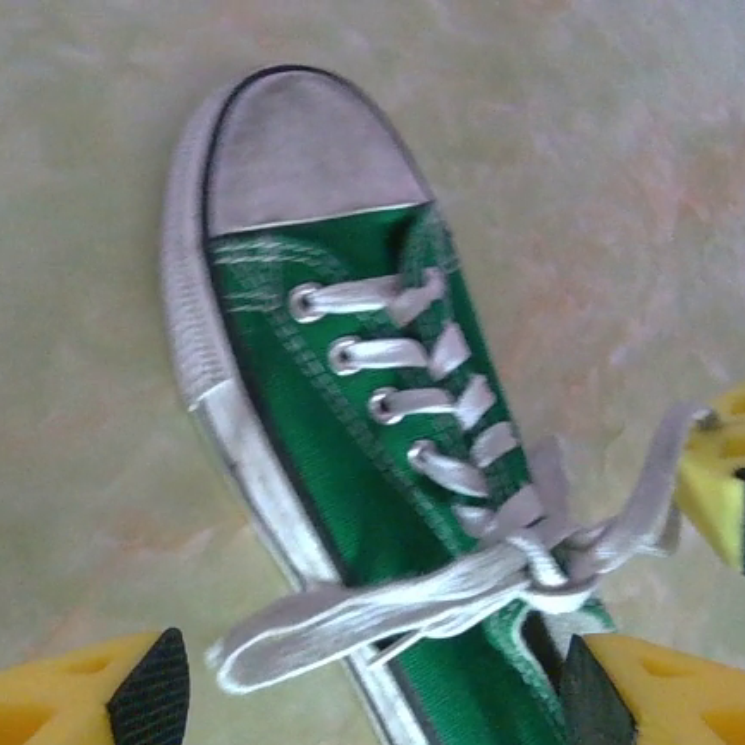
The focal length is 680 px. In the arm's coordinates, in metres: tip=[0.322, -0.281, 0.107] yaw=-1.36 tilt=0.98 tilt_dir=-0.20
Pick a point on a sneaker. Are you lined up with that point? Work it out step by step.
Sneaker: pixel (334, 379)
Spot straight below the gripper: (188, 638)
Gap right in the picture ≈ 0.023 m
Gap up in the picture ≈ 0.066 m
Picture right, in the arm's axes = (cos(yaw), sin(yaw)) = (cos(-1.36), sin(-1.36)) = (0.209, -0.978)
Picture up, in the arm's axes = (-sin(yaw), cos(yaw)) = (0.978, 0.209)
Move = gap right · picture right + gap up · picture up = 0.023 · (0.209, -0.978) + 0.066 · (0.978, 0.209) = (0.069, -0.009) m
Goal = tip + move = (0.322, -0.281) + (0.069, -0.009) = (0.391, -0.290) m
Length of the move = √(0.069² + (-0.009)²) = 0.070 m
Lined up (within 0.02 m)? 0.070 ≥ 0.02, so no
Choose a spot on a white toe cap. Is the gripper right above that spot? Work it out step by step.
White toe cap: pixel (308, 155)
Spot straight below the gripper: (188, 638)
Gap right in the picture ≈ 0.007 m
Gap up in the picture ≈ 0.122 m
Picture right, in the arm's axes = (cos(yaw), sin(yaw)) = (cos(-1.36), sin(-1.36)) = (0.209, -0.978)
Picture up, in the arm's axes = (-sin(yaw), cos(yaw)) = (0.978, 0.209)
Move = gap right · picture right + gap up · picture up = 0.007 · (0.209, -0.978) + 0.122 · (0.978, 0.209) = (0.121, 0.019) m
Goal = tip + move = (0.322, -0.281) + (0.121, 0.019) = (0.443, -0.262) m
Length of the move = √(0.121² + 0.019²) = 0.122 m
Lined up (within 0.02 m)? 0.122 ≥ 0.02, so no
